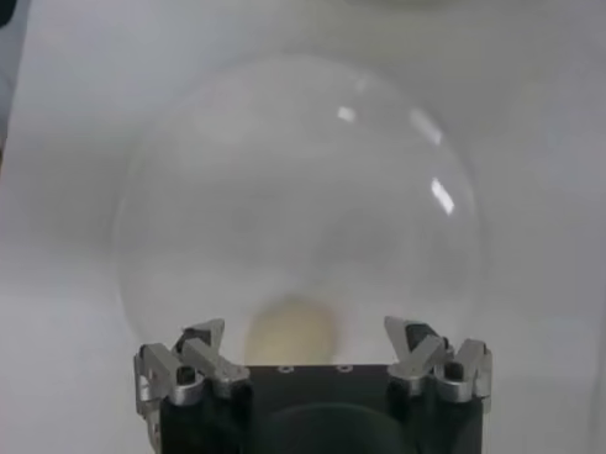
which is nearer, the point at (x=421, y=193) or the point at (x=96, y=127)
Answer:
The point at (x=96, y=127)
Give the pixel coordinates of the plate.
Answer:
(x=296, y=185)
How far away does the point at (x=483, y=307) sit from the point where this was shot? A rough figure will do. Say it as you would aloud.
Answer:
Sixteen inches
